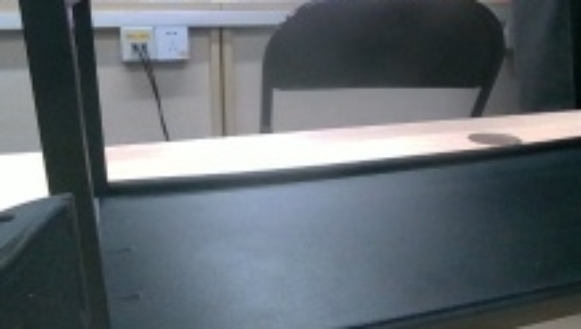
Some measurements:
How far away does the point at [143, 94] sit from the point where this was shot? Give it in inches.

61.5

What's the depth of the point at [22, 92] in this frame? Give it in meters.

1.464

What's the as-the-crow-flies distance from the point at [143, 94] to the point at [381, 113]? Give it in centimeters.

72.1

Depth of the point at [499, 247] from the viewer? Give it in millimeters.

324

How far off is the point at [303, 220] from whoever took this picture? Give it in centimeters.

35.7

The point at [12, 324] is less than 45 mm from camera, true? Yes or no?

No

